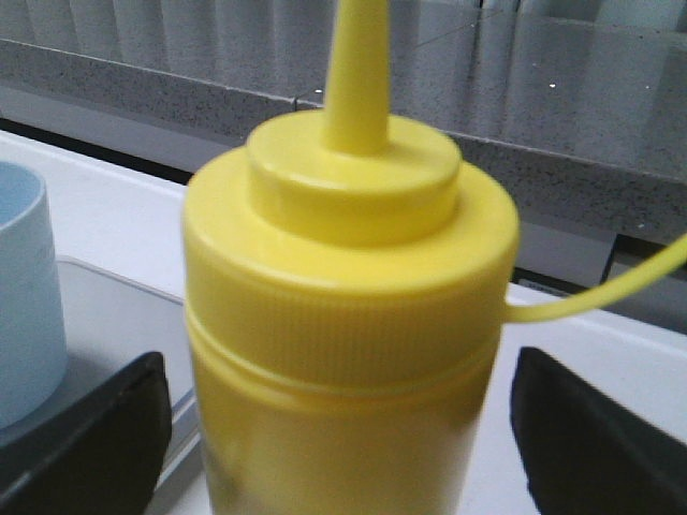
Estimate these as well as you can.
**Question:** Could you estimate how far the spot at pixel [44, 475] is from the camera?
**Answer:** 0.069 m

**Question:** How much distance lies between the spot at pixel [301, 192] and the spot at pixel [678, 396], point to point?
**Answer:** 0.288 m

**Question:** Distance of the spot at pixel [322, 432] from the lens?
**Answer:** 0.084 m

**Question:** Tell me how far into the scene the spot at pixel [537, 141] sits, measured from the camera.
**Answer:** 0.333 m

